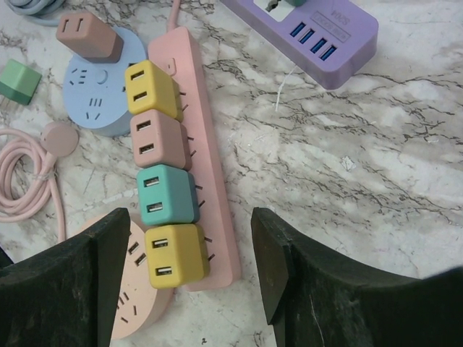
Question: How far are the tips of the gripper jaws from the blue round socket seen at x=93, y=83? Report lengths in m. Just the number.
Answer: 0.227

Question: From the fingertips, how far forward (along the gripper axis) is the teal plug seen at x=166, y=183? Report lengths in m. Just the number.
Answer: 0.050

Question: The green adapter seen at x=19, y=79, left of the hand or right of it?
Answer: left

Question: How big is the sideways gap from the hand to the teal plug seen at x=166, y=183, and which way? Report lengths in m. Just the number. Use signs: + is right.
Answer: -0.019

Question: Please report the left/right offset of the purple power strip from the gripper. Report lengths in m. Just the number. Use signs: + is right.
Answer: 0.094

